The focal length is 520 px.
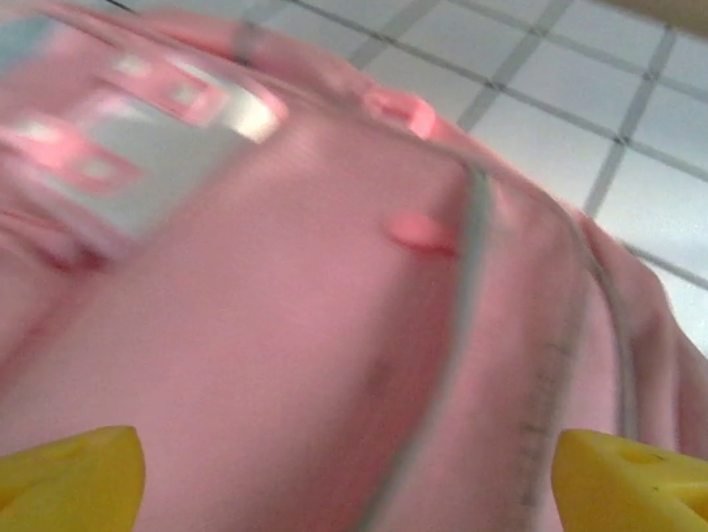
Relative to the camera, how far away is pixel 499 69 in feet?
1.361

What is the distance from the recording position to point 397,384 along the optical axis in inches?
6.35

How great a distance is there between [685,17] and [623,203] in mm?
296

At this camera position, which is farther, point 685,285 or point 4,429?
point 685,285

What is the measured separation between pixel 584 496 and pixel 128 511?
7.7 centimetres

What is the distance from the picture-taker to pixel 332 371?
0.158 meters

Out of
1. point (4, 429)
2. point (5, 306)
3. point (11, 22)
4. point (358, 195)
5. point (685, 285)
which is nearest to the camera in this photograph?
point (4, 429)

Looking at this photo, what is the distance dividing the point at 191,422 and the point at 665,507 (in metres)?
0.115

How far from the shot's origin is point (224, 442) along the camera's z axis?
14.0cm

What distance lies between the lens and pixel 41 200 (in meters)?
0.194

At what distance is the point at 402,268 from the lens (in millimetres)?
187

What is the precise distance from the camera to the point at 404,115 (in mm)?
286

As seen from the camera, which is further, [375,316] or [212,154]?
[212,154]

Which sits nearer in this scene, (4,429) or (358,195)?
(4,429)

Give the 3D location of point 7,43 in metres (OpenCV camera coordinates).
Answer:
(-0.172, -0.110, 0.249)

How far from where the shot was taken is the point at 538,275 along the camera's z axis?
187mm

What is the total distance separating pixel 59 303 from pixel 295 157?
0.340ft

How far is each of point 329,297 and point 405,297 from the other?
0.087ft

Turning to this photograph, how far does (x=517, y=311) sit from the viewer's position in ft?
0.584

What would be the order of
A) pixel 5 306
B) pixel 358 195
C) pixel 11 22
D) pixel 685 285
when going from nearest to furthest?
pixel 5 306 < pixel 358 195 < pixel 11 22 < pixel 685 285

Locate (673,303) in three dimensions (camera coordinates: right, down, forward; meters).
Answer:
(0.181, 0.022, 0.296)

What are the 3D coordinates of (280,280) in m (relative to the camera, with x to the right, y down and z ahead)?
(-0.025, 0.005, 0.176)

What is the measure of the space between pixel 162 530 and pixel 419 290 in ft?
0.351
